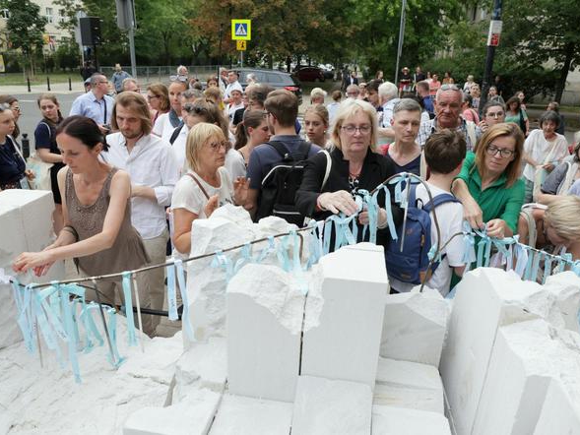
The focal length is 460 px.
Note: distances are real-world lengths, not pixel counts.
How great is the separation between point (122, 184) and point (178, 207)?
369 millimetres

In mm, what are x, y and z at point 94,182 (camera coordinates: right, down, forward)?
(-1253, -224, 3003)

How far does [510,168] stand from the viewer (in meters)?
3.24

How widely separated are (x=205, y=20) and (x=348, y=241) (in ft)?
105

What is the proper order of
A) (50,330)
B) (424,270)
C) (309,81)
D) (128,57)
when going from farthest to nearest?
(128,57), (309,81), (424,270), (50,330)

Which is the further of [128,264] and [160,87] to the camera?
[160,87]

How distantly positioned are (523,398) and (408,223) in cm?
136

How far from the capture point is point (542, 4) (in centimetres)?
1720

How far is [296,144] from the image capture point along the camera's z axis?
12.2ft

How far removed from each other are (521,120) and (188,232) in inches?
309

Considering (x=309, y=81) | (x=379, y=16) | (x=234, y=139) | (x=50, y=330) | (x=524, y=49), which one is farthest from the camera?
(x=309, y=81)

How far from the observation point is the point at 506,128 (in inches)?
125

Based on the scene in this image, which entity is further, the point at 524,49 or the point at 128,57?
the point at 128,57

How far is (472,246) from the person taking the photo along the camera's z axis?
256 cm

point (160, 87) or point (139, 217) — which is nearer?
point (139, 217)

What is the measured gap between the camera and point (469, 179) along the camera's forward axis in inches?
132

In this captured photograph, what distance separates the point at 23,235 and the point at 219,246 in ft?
4.14

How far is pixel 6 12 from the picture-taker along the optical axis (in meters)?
41.8

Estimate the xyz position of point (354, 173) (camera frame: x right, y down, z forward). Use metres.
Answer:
(0.43, -0.29, 3.07)

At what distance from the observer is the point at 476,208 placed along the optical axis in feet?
9.30

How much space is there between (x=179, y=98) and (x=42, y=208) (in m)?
3.59

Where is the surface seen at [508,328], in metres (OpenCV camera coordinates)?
(0.72, 0.36, 1.50)

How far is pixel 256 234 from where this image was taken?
211 centimetres
